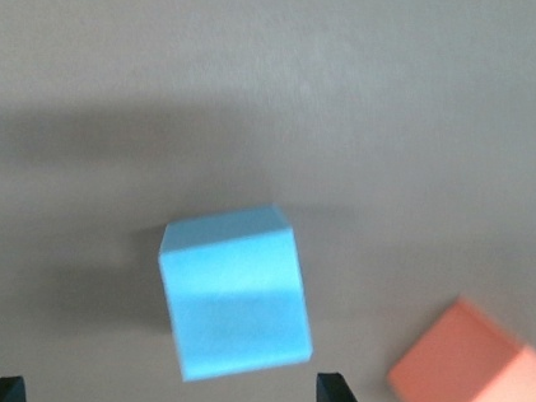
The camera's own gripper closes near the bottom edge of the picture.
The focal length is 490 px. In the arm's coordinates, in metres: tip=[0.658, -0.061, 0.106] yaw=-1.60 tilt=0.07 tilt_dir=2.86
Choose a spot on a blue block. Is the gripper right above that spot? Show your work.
Blue block: at (231, 266)
Spot straight below the gripper: (180, 319)
Offset right in the image: about 0.022 m
Offset up in the image: about 0.024 m
Image right, in the arm's axes = (cos(yaw), sin(yaw)) = (cos(-1.60), sin(-1.60)) = (-0.029, -1.000)
Image up, in the arm's axes = (-sin(yaw), cos(yaw)) = (1.000, -0.029)
Move = offset right * image right + offset up * image up = 0.022 * (-0.029, -1.000) + 0.024 * (1.000, -0.029) = (0.023, -0.023) m
New position = tip + move = (0.658, -0.061) + (0.023, -0.023) = (0.681, -0.084) m
Distance to move = sqrt(0.023^2 + (-0.023)^2) = 0.033 m
Lined up (within 0.02 m)? 0.033 >= 0.02, so no
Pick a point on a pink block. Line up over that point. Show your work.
Pink block: at (483, 393)
Spot straight below the gripper: (180, 319)
Offset right in the image: about 0.136 m
Offset up in the image: about -0.038 m
Image right, in the arm's axes = (cos(yaw), sin(yaw)) = (cos(-1.60), sin(-1.60)) = (-0.029, -1.000)
Image up, in the arm's axes = (-sin(yaw), cos(yaw)) = (1.000, -0.029)
Move = offset right * image right + offset up * image up = 0.136 * (-0.029, -1.000) + (-0.038) * (1.000, -0.029) = (-0.042, -0.135) m
New position = tip + move = (0.658, -0.061) + (-0.042, -0.135) = (0.616, -0.196) m
Distance to move = sqrt((-0.042)^2 + (-0.135)^2) = 0.141 m
Lined up to begin with (within 0.02 m)? 0.141 >= 0.02, so no
